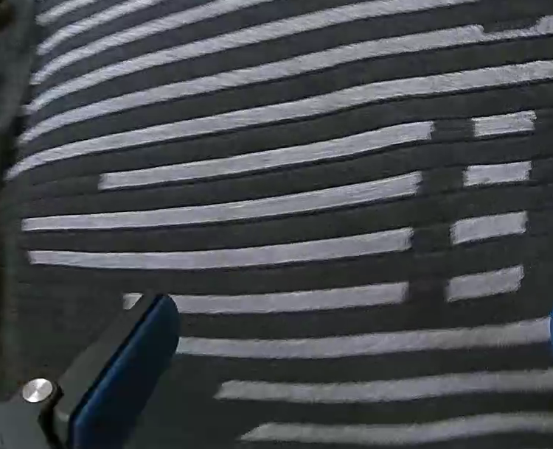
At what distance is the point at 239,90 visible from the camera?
0.679 ft

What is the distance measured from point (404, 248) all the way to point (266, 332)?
0.226ft

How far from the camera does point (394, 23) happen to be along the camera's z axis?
0.180 metres

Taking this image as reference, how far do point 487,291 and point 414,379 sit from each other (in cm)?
4.6

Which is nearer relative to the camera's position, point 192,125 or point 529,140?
point 529,140

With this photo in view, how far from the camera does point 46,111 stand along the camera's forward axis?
262 millimetres

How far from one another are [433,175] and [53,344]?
0.782 ft

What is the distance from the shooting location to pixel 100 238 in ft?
0.776

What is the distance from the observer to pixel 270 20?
0.204 meters

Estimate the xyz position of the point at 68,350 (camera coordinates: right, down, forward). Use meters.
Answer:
(-0.127, 0.079, 0.248)

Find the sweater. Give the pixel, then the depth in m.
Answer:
[433, 133], 0.171 m

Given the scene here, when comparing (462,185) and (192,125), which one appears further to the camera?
(192,125)

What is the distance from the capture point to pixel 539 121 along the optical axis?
0.503 ft

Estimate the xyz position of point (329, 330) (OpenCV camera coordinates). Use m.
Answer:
(0.021, 0.044, 0.184)

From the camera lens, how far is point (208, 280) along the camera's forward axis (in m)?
0.208

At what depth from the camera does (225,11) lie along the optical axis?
0.213 m

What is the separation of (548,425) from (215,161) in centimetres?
18.3
